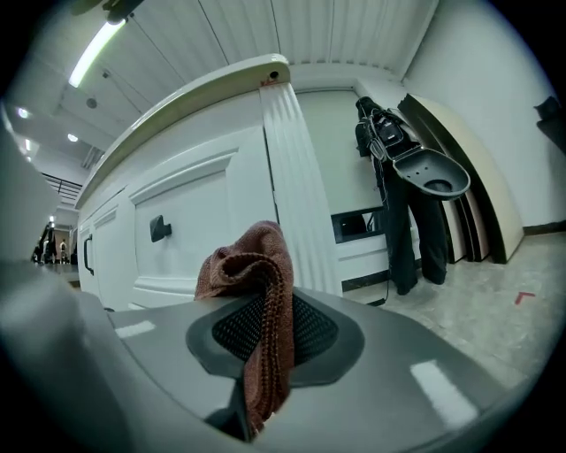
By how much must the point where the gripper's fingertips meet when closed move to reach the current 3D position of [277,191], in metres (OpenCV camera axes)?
(0.002, -0.084, 0.026)

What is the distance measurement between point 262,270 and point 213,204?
0.100m

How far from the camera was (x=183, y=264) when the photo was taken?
0.142 metres

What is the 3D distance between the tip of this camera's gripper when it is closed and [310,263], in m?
0.040

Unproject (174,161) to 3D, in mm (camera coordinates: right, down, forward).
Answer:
(-156, -88, 151)

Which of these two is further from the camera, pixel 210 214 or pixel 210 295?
pixel 210 214

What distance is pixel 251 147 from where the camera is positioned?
5.53 inches

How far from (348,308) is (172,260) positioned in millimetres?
200

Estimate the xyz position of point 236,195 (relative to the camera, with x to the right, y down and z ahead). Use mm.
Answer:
(-50, -30, 138)

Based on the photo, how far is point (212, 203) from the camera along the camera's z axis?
14.4 cm

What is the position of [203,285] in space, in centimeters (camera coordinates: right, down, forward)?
(-6.6, 5.3, 9.6)

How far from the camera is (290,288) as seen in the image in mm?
95

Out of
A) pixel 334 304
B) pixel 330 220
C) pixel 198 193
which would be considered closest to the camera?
pixel 334 304

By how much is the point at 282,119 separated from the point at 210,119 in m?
0.115

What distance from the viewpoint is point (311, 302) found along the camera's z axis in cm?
7.8

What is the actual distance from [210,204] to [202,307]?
0.115m

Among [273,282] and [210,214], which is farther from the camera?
[210,214]

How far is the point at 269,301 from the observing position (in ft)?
0.290

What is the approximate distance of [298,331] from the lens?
0.082m

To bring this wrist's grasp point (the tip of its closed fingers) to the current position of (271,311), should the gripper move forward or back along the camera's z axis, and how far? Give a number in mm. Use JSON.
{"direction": "back", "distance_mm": 21}

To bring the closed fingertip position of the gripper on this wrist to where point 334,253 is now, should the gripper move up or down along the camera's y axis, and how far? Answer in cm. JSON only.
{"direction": "up", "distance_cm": 2.3}

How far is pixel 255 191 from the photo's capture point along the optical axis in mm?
135

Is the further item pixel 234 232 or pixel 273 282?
pixel 234 232

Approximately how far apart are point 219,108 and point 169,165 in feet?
0.384

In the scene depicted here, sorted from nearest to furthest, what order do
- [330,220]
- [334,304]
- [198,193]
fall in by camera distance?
[334,304], [330,220], [198,193]

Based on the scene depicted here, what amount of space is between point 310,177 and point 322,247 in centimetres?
7.1

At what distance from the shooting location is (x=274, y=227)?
0.367 ft
